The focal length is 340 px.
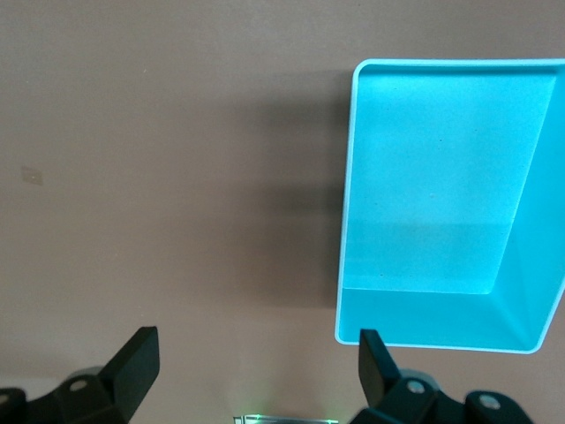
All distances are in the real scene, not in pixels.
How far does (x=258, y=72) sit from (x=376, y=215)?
23.4 cm

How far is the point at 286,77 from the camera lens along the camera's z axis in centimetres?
39.6

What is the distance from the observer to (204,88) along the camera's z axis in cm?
40.9

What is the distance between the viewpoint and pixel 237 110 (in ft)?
1.36

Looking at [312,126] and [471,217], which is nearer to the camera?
[312,126]

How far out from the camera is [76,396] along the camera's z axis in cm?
10.0

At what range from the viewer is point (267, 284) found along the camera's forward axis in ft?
1.69

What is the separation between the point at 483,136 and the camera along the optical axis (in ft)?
1.33

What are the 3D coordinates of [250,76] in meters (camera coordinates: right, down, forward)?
(-0.040, -0.160, 0.399)

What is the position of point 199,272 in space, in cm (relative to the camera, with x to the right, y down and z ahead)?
(-12.8, 8.9, 51.6)

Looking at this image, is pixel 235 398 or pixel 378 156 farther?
pixel 235 398

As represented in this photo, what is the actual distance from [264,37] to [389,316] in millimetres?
379

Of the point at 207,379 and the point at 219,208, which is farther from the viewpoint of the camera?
the point at 207,379

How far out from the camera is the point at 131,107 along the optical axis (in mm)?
423

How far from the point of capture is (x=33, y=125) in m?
0.44

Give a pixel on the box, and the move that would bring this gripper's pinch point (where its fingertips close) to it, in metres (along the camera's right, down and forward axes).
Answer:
[440, 222], offset (0.219, -0.048, 0.289)

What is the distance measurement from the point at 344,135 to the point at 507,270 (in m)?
0.29

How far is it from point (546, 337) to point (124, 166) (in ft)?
2.19
